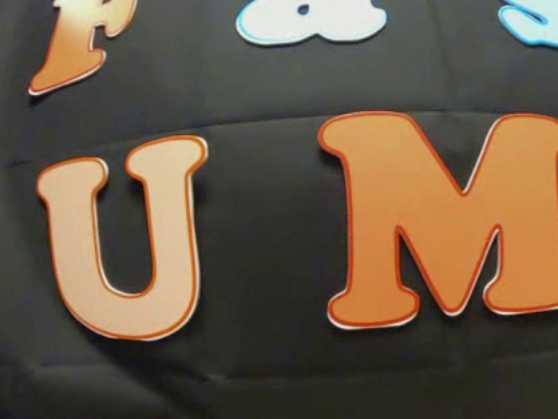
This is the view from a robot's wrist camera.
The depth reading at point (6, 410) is 594 mm.
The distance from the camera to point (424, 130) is 579 mm.
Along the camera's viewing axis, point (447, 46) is 609 mm out.
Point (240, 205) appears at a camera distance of 599 mm.
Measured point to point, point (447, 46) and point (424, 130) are 186 mm apart.
